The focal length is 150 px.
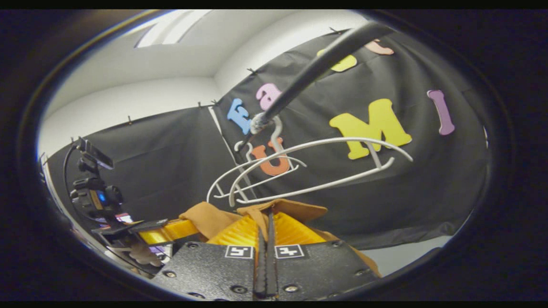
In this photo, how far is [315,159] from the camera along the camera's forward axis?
2.653 ft

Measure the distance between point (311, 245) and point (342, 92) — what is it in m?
0.747

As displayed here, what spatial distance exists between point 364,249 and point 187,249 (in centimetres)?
117.8

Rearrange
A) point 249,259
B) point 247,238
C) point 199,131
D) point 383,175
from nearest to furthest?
point 249,259 < point 247,238 < point 383,175 < point 199,131

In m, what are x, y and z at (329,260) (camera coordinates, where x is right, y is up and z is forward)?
(0.032, -0.063, 0.050)

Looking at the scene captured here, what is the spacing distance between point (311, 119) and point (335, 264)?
0.778m

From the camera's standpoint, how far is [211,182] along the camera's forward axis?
1019 millimetres

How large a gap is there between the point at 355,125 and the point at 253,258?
0.735 m

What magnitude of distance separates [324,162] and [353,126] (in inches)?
11.49

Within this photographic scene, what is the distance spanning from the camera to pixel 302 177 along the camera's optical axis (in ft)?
2.938

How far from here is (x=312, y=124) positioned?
0.758 metres

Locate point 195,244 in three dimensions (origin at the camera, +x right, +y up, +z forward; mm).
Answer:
(-48, -62, 61)

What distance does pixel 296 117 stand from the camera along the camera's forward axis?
2.623 ft

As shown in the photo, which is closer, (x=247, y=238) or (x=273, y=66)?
(x=247, y=238)

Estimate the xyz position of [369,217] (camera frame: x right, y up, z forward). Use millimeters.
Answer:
(626, -430, 666)

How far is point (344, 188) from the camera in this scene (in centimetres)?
74.0

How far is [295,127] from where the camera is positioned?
0.822m

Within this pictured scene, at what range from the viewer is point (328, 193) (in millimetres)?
806

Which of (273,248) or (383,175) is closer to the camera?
(273,248)

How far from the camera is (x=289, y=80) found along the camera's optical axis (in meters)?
0.734

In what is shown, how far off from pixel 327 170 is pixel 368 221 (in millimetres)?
507

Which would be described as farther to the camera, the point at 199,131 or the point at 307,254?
the point at 199,131

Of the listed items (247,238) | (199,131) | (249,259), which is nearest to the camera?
(249,259)
